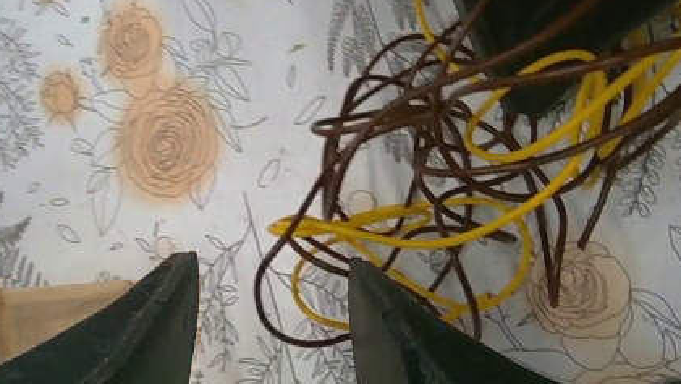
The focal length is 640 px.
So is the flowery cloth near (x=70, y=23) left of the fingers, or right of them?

left

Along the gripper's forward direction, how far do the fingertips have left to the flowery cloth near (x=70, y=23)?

approximately 13.1 centimetres

